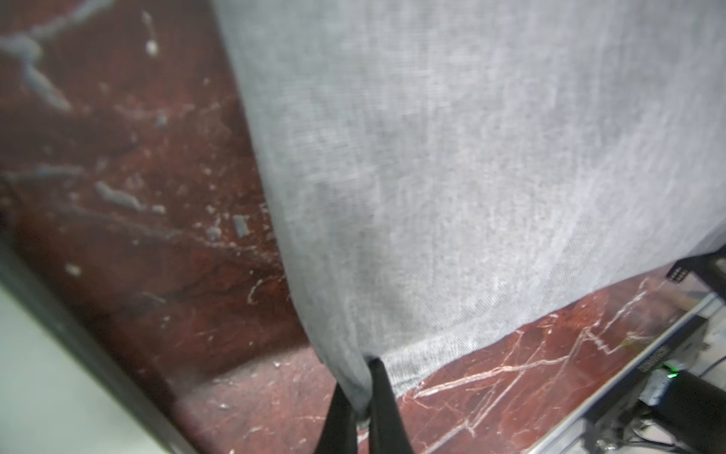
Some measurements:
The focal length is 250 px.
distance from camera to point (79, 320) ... 7.4 cm
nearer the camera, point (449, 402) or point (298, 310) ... Point (298, 310)
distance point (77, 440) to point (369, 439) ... 8.3 cm
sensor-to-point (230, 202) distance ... 8.1 cm
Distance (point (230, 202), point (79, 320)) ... 5.3 cm
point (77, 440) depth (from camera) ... 7.1 cm
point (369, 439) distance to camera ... 7.4 cm
